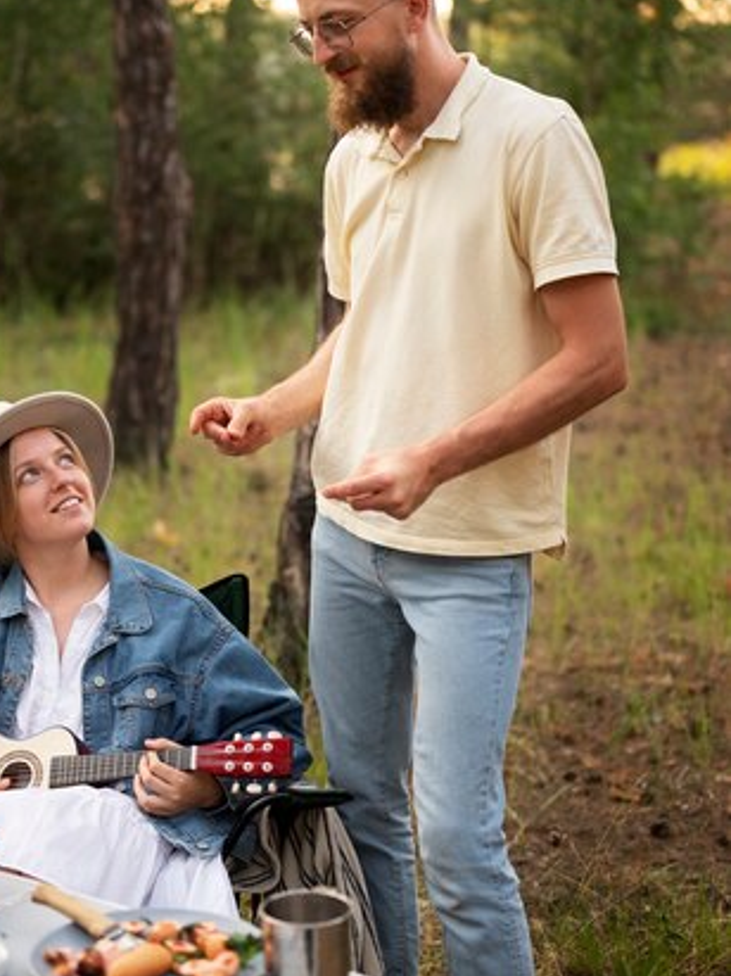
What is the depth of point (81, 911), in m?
2.828
